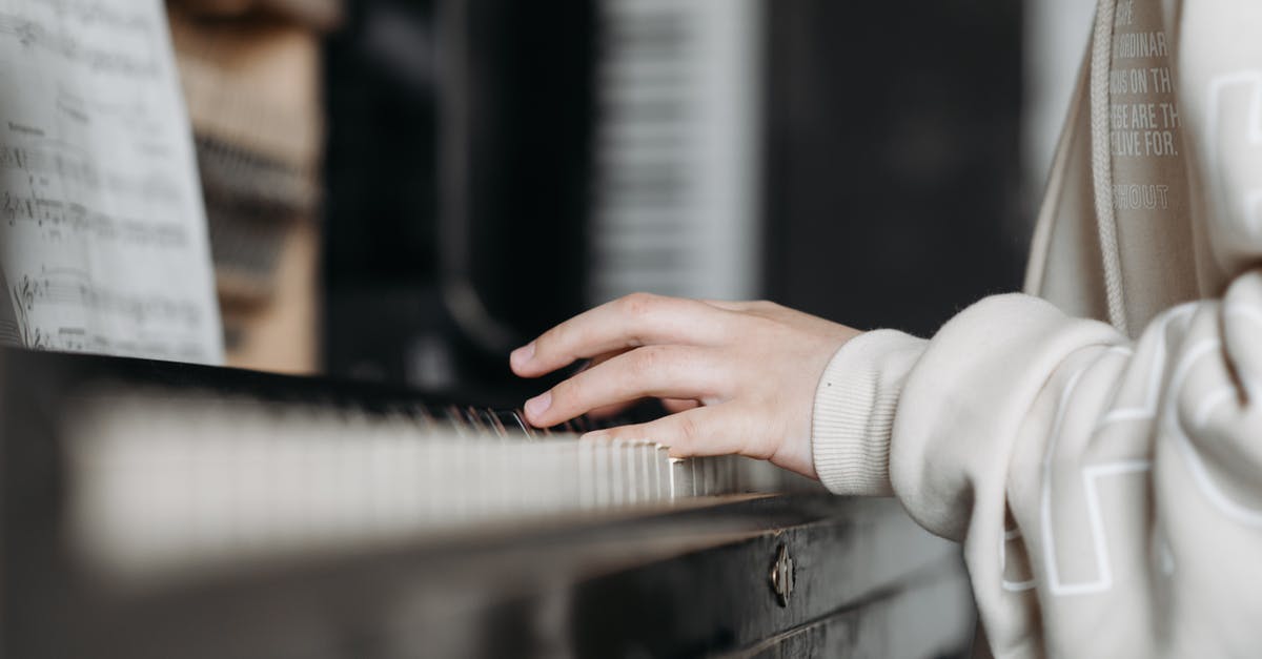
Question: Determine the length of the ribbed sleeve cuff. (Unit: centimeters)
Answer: 8.0 cm

